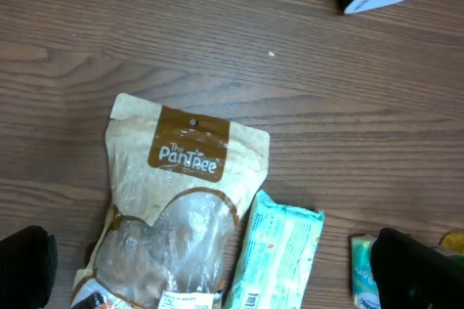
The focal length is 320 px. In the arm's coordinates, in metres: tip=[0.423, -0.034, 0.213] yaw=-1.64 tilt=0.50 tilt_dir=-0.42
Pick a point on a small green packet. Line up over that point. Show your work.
Small green packet: at (365, 295)
Spot straight below the gripper: (162, 174)
Gap right in the picture: about 0.210 m
Gap up in the picture: about -0.129 m
Picture right, in the arm's axes = (cos(yaw), sin(yaw)) = (cos(-1.64), sin(-1.64)) = (-0.069, -0.998)
Picture up, in the arm's axes = (-sin(yaw), cos(yaw)) = (0.998, -0.069)
Move = gap right * picture right + gap up * picture up = 0.210 * (-0.069, -0.998) + (-0.129) * (0.998, -0.069) = (-0.143, -0.201) m
New position = tip + move = (0.423, -0.034) + (-0.143, -0.201) = (0.280, -0.235) m
Distance to move = sqrt((-0.143)^2 + (-0.201)^2) = 0.247 m
Lined up to begin with (within 0.02 m)? 0.247 >= 0.02, so no
